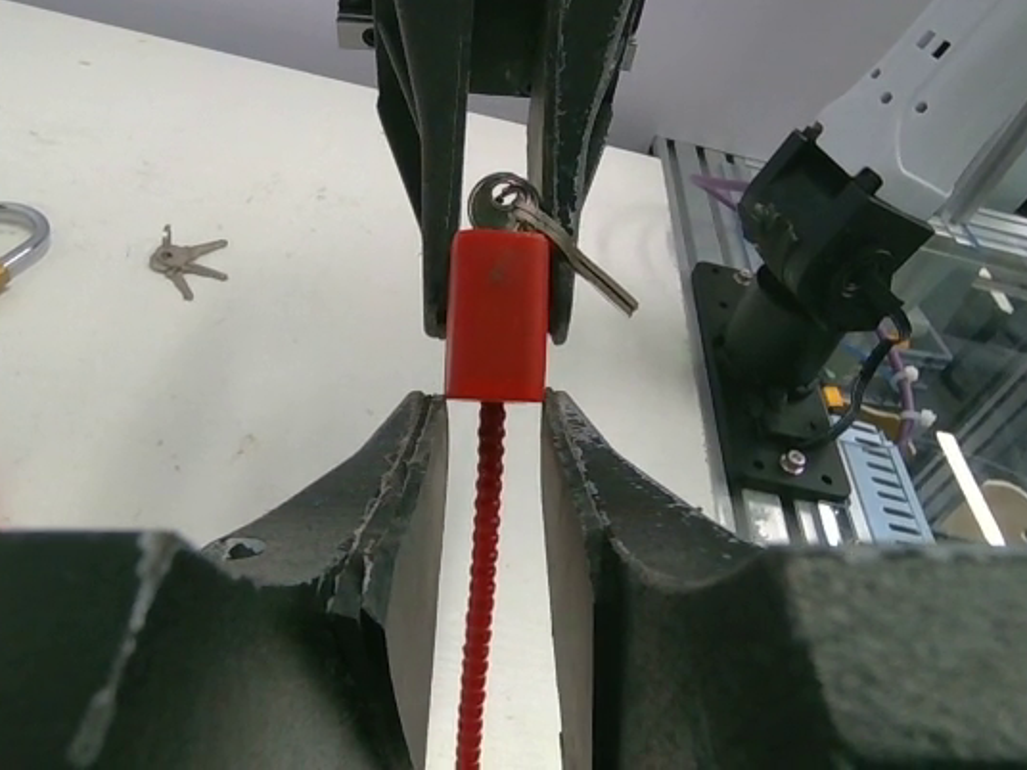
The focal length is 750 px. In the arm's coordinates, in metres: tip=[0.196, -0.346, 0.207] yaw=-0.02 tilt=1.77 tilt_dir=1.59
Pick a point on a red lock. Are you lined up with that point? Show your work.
Red lock: pixel (499, 267)
Spot straight below the gripper: (493, 408)
Gap right in the picture: about -0.005 m
Gap up in the picture: about 0.003 m
Picture right, in the arm's axes = (cos(yaw), sin(yaw)) = (cos(-0.02), sin(-0.02)) = (1.000, -0.020)
Picture up, in the arm's axes = (-sin(yaw), cos(yaw)) = (0.020, 1.000)
Move = gap right * picture right + gap up * picture up = -0.005 * (1.000, -0.020) + 0.003 * (0.020, 1.000) = (-0.005, 0.003) m
Goal = tip + move = (0.196, -0.346) + (-0.005, 0.003) = (0.191, -0.343) m
Length of the move = sqrt((-0.005)^2 + 0.003^2) = 0.006 m
Lined up (within 0.02 m)? 0.006 < 0.02, so yes
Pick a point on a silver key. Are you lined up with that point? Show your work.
Silver key: pixel (171, 261)
Spot straight below the gripper: (493, 408)
Gap right in the picture: about -0.161 m
Gap up in the picture: about 0.252 m
Picture right, in the arm's axes = (cos(yaw), sin(yaw)) = (cos(-0.02), sin(-0.02)) = (1.000, -0.020)
Picture up, in the arm's axes = (-sin(yaw), cos(yaw)) = (0.020, 1.000)
Move = gap right * picture right + gap up * picture up = -0.161 * (1.000, -0.020) + 0.252 * (0.020, 1.000) = (-0.156, 0.255) m
Goal = tip + move = (0.196, -0.346) + (-0.156, 0.255) = (0.040, -0.091) m
Length of the move = sqrt((-0.156)^2 + 0.255^2) = 0.299 m
Lined up (within 0.02 m)? 0.299 >= 0.02, so no
